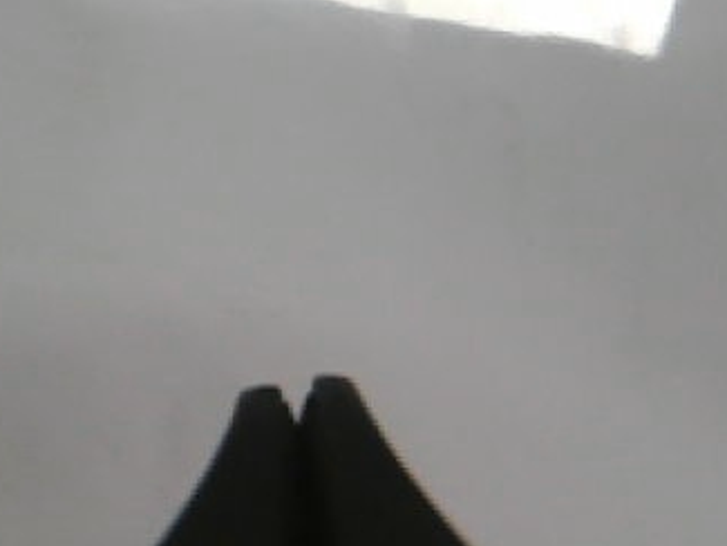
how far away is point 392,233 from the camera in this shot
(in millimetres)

201 mm

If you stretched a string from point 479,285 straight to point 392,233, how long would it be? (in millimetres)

18 mm

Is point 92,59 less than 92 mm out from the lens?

No

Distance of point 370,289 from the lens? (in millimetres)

199 mm

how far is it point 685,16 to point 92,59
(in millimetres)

115 mm

